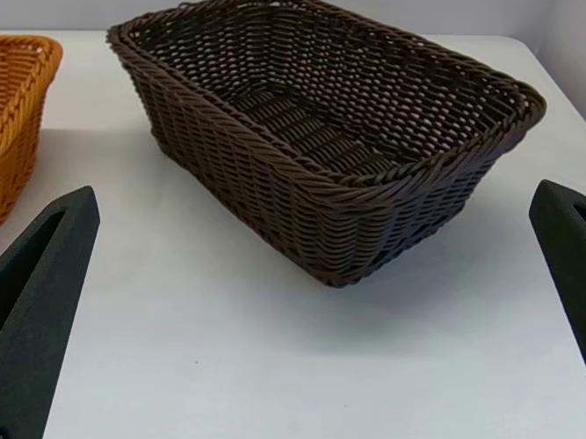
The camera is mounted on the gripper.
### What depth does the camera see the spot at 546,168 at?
Around 23.8 inches

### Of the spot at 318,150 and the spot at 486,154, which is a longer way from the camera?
The spot at 318,150

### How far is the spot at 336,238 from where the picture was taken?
Around 15.0 inches

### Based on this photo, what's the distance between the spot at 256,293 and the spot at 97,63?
Around 17.2 inches

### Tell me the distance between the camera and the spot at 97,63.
Around 27.4 inches

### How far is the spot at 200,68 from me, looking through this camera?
Around 23.3 inches

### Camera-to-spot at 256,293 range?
Around 16.3 inches

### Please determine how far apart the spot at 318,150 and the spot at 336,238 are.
Around 8.1 inches

